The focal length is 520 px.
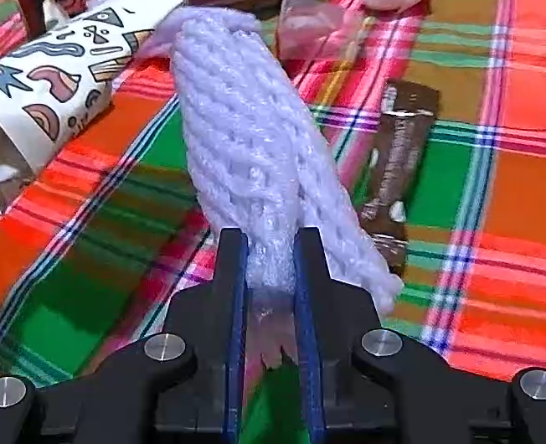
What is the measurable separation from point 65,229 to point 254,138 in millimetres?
132

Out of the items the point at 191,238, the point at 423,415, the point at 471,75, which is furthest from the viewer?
the point at 471,75

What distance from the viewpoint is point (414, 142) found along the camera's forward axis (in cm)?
20.6

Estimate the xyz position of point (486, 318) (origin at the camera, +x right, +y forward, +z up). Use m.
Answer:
(0.072, 0.164, -0.035)

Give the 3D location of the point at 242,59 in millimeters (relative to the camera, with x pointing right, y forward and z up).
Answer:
(-9, 153, 50)

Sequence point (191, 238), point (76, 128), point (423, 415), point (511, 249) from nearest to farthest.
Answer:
point (423, 415)
point (76, 128)
point (511, 249)
point (191, 238)

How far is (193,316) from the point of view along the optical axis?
0.300 feet

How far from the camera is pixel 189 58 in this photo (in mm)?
156

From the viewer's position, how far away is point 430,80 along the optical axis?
240 mm

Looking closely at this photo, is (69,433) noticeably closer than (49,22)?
Yes

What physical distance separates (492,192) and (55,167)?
0.698 feet

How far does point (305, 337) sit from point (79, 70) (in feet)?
0.33

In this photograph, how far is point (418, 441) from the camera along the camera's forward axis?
0.07 metres

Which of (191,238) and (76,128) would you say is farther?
(191,238)

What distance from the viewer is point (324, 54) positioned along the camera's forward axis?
26.9 centimetres

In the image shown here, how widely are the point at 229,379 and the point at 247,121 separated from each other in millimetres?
80

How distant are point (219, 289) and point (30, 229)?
0.557 feet

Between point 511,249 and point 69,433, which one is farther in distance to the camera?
point 511,249

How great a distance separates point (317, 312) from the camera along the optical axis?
94 mm

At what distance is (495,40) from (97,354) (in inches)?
9.71

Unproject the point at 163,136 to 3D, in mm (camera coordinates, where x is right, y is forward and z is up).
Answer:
(-55, 253, 42)

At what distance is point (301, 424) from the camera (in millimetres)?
156

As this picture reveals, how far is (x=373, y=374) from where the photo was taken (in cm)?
8.0
